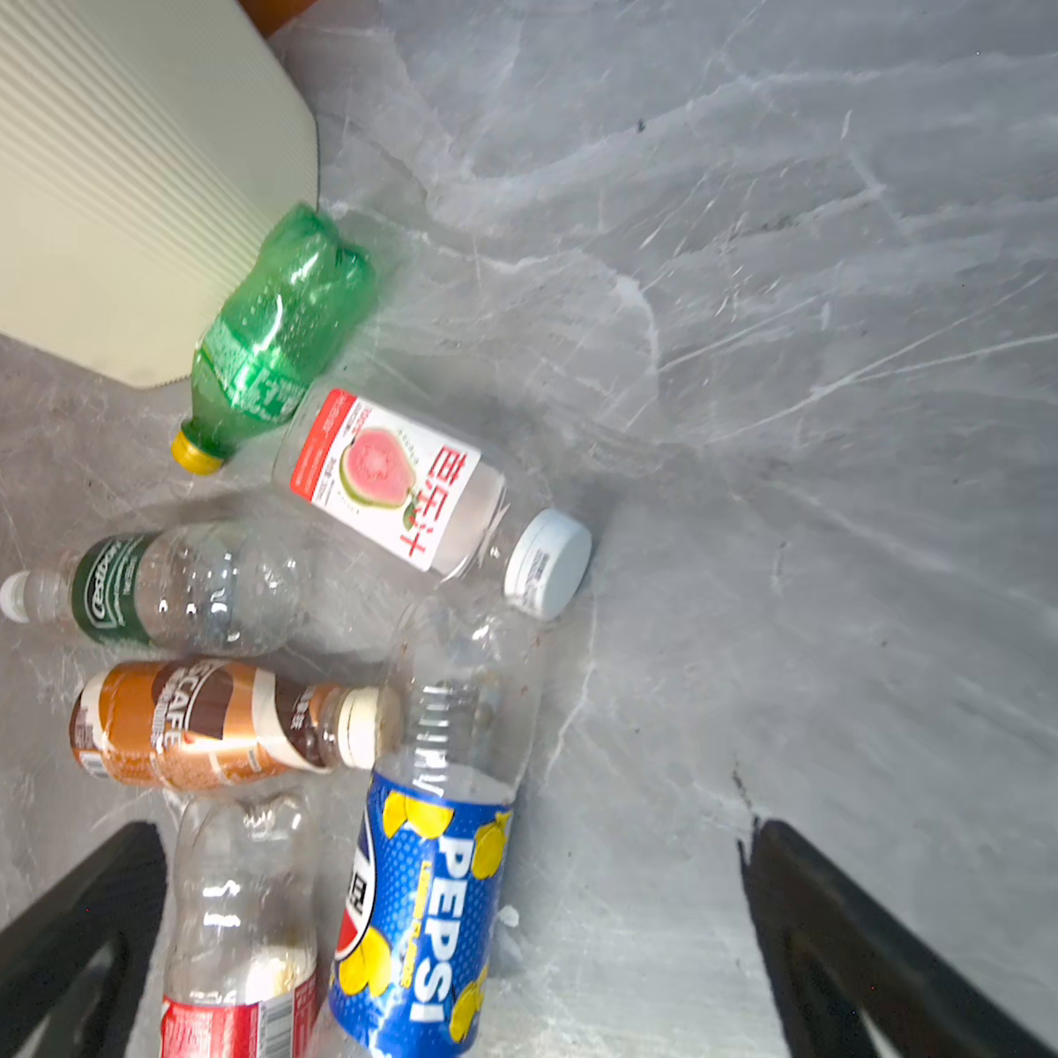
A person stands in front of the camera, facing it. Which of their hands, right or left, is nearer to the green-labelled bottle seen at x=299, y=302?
right
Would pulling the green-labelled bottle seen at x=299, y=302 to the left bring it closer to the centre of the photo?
no
